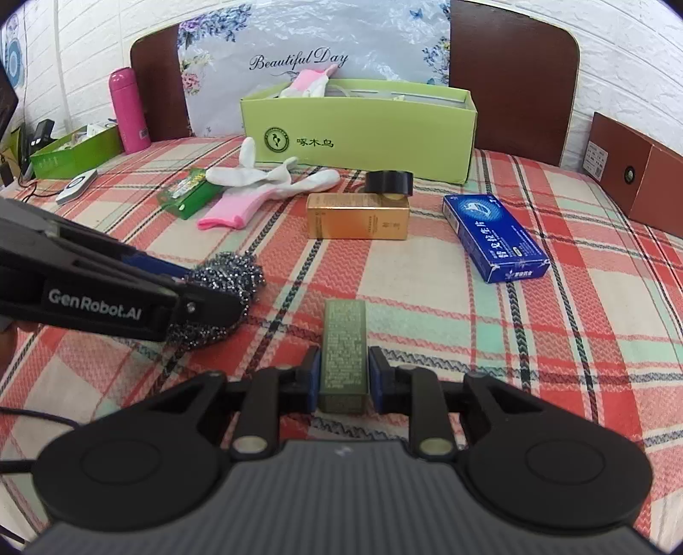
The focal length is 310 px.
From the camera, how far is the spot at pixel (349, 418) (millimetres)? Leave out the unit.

141

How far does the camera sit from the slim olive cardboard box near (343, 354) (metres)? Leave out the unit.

0.138

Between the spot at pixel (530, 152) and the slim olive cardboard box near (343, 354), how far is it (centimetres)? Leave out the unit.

48.4

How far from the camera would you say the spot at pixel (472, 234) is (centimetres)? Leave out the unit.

23.9

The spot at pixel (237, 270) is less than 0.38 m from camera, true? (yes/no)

yes

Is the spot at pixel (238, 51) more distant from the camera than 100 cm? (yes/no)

no

